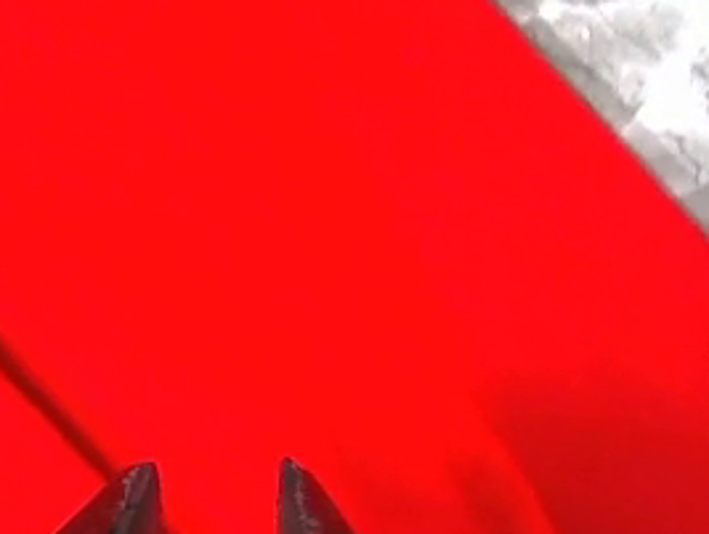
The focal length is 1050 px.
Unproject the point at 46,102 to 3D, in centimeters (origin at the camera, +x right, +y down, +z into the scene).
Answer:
(-5.9, -3.2, 20.0)

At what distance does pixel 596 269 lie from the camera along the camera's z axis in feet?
0.61

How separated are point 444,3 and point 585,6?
0.89 inches

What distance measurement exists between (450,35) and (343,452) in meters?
0.08

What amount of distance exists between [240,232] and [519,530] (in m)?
0.08

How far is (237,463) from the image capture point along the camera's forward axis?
21.1 centimetres

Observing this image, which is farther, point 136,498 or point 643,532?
point 643,532

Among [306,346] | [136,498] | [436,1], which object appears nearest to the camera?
[136,498]

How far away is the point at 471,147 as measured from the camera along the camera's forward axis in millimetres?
186

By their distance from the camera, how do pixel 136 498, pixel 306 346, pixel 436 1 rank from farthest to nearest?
pixel 306 346
pixel 436 1
pixel 136 498

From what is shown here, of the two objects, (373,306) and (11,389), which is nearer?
(373,306)

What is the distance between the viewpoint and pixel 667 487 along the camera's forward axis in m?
0.19

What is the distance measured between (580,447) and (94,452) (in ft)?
0.33

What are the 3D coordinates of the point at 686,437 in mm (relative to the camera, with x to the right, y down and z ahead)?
(58, 30, 187)

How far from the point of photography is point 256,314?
20.3 cm

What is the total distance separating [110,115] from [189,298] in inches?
1.51

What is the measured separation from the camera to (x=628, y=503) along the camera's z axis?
19.2 cm

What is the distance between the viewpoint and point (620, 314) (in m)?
0.18

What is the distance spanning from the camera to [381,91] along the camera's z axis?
0.612 feet

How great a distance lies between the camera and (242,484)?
21.2 cm

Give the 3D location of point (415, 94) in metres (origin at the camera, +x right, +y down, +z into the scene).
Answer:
(0.010, -0.029, 0.185)

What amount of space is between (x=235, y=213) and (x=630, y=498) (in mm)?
89

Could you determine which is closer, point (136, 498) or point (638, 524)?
point (136, 498)
